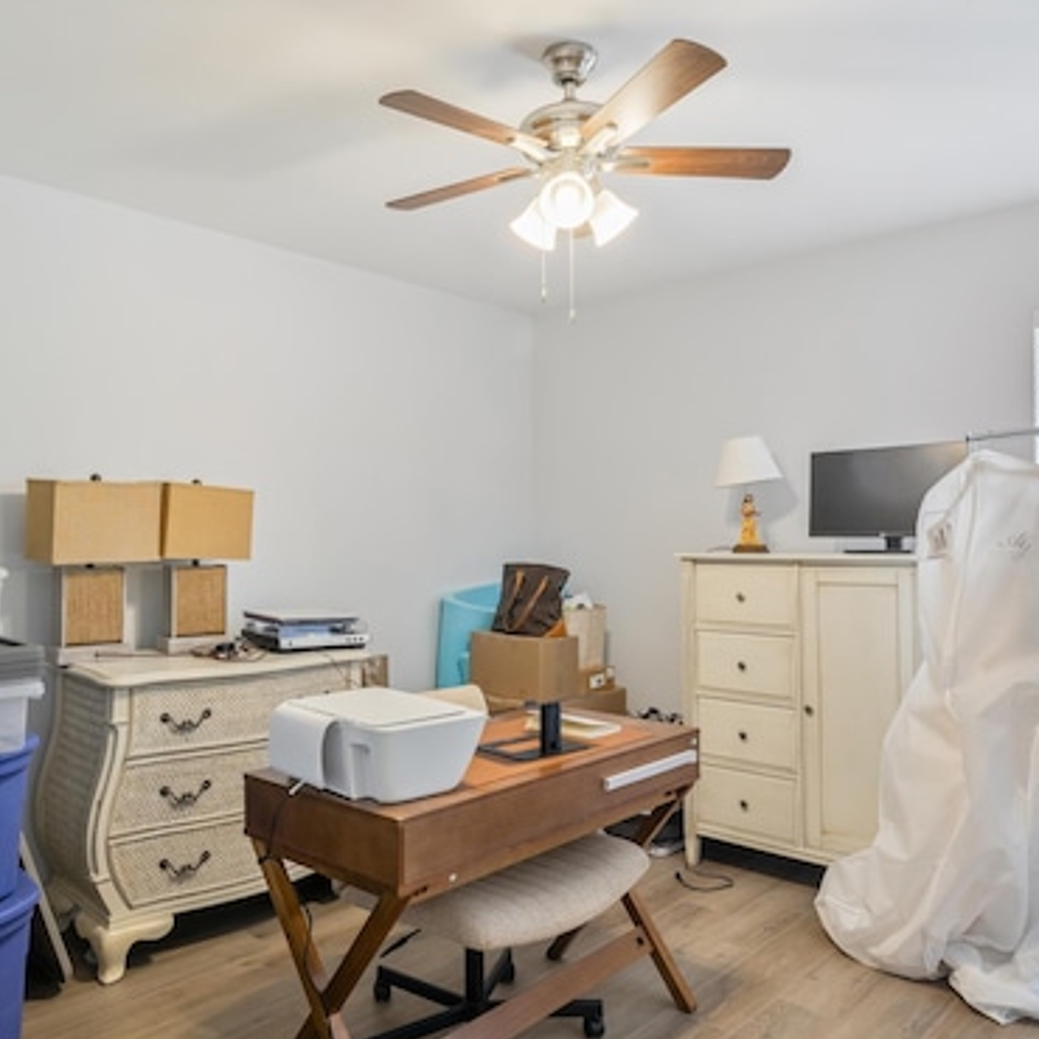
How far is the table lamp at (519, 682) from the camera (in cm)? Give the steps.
Endpoints: (540, 635), (540, 758)
True size ≈ 28.5 cm
Size in pixels = 758 - 635 = 123 px
Focal length ≈ 900 px
Distance from the camera = focal length · true size / size in pixels = 900 · 28.5 / 123 = 208.5 cm
